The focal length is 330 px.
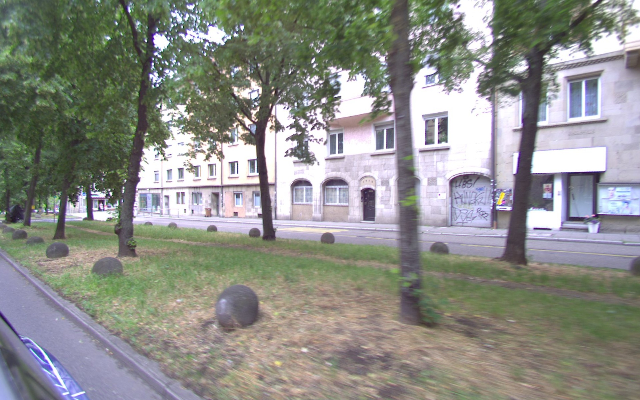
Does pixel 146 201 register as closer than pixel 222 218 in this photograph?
No

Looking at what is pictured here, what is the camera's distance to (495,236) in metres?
13.9

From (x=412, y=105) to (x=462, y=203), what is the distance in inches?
633

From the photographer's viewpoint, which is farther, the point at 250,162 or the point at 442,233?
the point at 250,162

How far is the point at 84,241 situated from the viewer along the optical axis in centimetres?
1274

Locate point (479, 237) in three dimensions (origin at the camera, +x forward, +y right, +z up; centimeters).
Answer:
(1377, 679, -157)

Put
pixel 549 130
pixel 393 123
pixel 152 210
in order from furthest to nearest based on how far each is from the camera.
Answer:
pixel 152 210, pixel 549 130, pixel 393 123

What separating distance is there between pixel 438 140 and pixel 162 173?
3369cm

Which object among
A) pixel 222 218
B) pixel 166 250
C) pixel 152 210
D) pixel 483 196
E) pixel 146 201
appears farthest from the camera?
pixel 146 201

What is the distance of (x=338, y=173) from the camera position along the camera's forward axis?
2250cm

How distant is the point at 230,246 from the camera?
10.9 meters

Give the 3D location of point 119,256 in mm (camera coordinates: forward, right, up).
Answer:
(8718, -5137, -1473)

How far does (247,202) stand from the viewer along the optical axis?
96.4 feet

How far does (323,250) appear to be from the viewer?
8.82 metres

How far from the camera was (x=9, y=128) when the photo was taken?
1038cm

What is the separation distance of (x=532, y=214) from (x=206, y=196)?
28.6m

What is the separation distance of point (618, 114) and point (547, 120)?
2.38 meters

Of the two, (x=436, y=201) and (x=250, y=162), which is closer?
(x=436, y=201)

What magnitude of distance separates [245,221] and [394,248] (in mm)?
19312

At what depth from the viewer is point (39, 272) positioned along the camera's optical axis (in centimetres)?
704

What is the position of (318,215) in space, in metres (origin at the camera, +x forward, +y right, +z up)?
(23.80, 0.23, -1.14)

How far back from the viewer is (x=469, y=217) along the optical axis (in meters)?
17.3

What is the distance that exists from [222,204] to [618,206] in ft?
93.2
